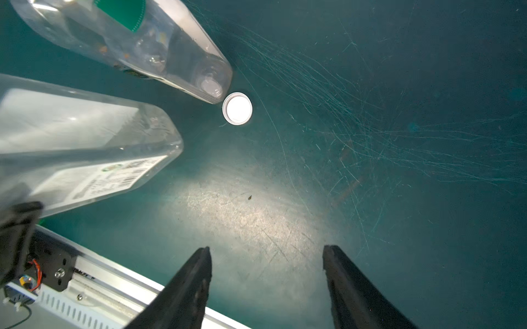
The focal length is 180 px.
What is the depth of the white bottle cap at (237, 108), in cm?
25.8
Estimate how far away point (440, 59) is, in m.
0.235
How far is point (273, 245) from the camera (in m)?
0.268
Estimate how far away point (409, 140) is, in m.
0.241
